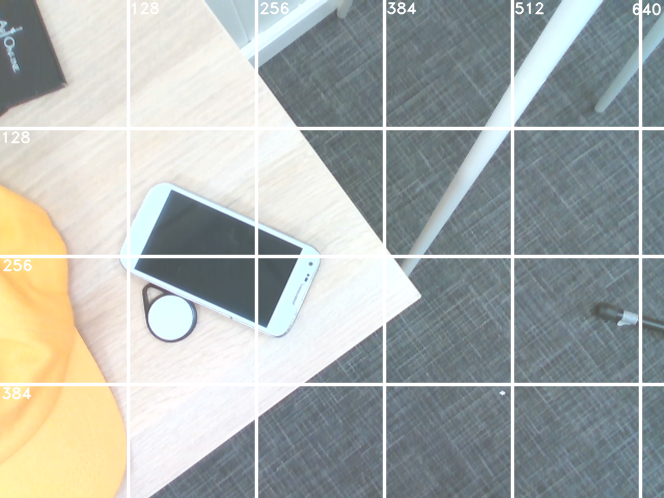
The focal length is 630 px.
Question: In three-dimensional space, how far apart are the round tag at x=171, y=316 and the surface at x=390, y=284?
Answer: About 0.153 meters

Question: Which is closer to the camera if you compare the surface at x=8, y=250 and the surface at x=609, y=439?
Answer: The surface at x=8, y=250

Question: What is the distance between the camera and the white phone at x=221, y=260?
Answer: About 0.432 meters

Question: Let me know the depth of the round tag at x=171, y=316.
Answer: About 0.435 meters

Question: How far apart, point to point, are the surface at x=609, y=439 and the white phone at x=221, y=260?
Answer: About 1.013 meters

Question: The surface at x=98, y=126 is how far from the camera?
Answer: About 0.438 meters

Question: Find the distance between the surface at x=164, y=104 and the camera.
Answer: About 0.440 meters

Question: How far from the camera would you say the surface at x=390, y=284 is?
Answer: About 0.437 meters

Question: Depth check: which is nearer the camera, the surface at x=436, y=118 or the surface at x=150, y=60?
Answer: The surface at x=150, y=60

